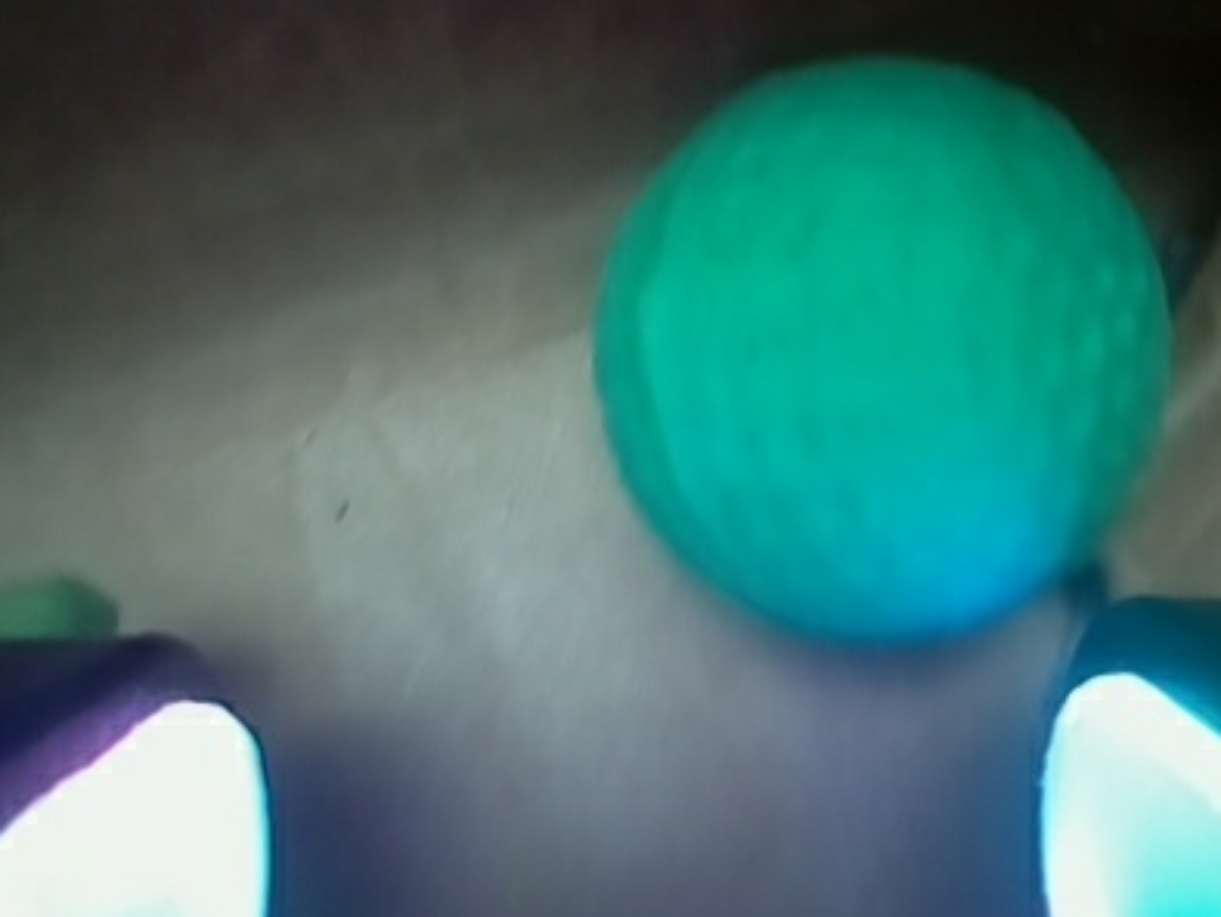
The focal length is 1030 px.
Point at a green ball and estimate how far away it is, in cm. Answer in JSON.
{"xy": [884, 342], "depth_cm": 5.9}
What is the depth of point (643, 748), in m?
0.09
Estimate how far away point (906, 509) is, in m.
0.06
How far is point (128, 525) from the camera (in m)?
0.10
